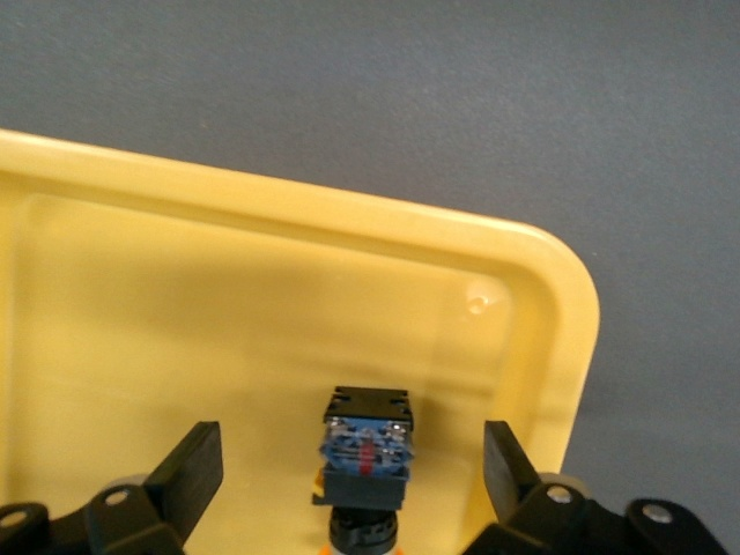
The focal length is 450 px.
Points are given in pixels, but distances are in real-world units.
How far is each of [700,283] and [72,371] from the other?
276 mm

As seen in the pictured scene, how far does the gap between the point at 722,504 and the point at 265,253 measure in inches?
9.17

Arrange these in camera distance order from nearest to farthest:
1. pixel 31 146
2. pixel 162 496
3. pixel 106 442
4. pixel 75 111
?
pixel 162 496 → pixel 31 146 → pixel 75 111 → pixel 106 442

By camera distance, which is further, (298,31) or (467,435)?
(467,435)

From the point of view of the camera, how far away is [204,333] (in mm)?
196

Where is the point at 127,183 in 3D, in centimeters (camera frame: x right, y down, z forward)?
(-9.0, -3.5, 16.3)

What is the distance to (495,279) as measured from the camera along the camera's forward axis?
0.184 metres

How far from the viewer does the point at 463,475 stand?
202mm

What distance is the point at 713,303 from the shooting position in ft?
0.612

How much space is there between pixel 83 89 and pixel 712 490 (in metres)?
0.324

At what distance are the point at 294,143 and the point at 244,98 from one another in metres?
0.027

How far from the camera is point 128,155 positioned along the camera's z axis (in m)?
0.162

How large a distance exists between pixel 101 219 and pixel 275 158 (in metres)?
0.079

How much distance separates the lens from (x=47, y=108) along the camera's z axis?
7.26 inches

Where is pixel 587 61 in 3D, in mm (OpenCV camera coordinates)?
(84, -85, 173)

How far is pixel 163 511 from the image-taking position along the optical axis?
112 mm

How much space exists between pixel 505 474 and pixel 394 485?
0.063 m

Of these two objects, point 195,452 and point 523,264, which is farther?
point 523,264

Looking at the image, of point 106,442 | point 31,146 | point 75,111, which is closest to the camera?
point 31,146

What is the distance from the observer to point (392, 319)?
191 mm

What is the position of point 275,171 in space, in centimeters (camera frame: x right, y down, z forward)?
(-4.0, -4.4, 18.5)

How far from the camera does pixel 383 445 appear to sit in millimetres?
170

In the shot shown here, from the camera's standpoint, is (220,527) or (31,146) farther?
(220,527)
